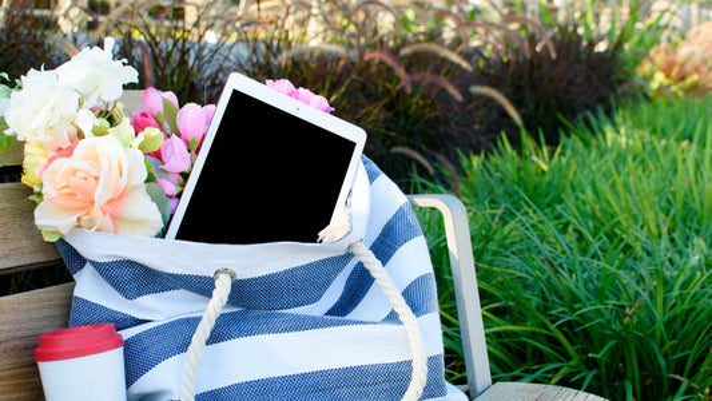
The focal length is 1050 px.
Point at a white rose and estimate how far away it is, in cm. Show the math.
Position in the image: (98, 74)
Endpoints: (58, 72), (138, 75)
Apparent span = √((138 − 58)² + (75 − 72)²) = 80 px
Real span ≈ 8.9 cm
Distance = focal length × real span ÷ apparent span = 1050 × 8.9 ÷ 80 = 116.8 cm
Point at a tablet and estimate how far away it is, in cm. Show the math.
Position in the image: (267, 170)
Endpoints: (166, 234), (345, 122)
Apparent span = √((345 − 166)² + (234 − 122)²) = 211 px
Real span ≈ 25.2 cm
Distance = focal length × real span ÷ apparent span = 1050 × 25.2 ÷ 211 = 125.4 cm
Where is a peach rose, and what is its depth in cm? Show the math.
Position in the image: (98, 191)
Endpoints: (43, 189), (147, 194)
Apparent span = √((147 − 43)² + (194 − 189)²) = 104 px
Real span ≈ 10.9 cm
Distance = focal length × real span ÷ apparent span = 1050 × 10.9 ÷ 104 = 110.0 cm
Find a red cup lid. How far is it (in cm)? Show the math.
Position in the image: (78, 342)
Endpoints: (35, 350), (119, 334)
Apparent span = √((119 − 35)² + (350 − 334)²) = 86 px
Real span ≈ 8.6 cm
Distance = focal length × real span ÷ apparent span = 1050 × 8.6 ÷ 86 = 105.0 cm
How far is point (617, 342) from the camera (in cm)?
169.5
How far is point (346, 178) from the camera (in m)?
1.29
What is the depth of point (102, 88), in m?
1.17
